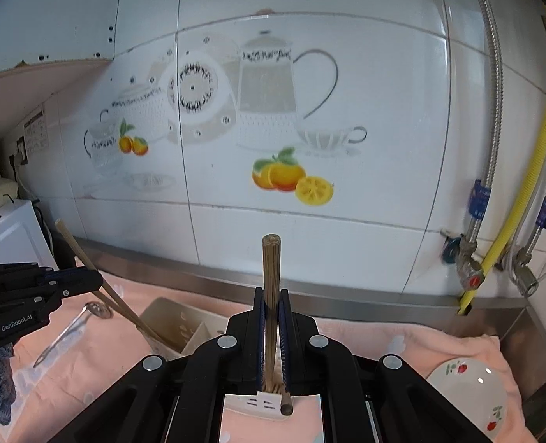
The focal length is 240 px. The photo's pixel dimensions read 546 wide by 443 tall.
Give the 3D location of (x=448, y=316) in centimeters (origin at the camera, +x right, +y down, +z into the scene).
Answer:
(28.2, 14.6, 28.5)

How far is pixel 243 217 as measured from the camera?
0.322 meters

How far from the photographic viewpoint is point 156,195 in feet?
1.111

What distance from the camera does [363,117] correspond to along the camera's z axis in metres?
0.230

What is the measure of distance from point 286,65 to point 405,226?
0.784 feet

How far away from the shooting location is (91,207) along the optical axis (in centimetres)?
39.3

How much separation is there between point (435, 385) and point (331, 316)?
0.722 feet

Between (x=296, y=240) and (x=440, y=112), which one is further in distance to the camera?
(x=296, y=240)

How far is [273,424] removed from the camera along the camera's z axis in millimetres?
239

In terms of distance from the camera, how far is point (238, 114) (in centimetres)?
26.0

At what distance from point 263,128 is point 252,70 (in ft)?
0.233

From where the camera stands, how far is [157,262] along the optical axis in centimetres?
38.7

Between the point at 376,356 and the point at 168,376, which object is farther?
the point at 376,356

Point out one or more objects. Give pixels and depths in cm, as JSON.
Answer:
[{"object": "cream utensil holder", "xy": [169, 319], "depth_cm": 27.8}]

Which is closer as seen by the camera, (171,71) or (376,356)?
(171,71)

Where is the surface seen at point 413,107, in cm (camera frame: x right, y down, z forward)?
(15.4, -12.7, 20.9)

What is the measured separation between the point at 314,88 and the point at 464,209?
238mm

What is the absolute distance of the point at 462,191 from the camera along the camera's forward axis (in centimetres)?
23.0
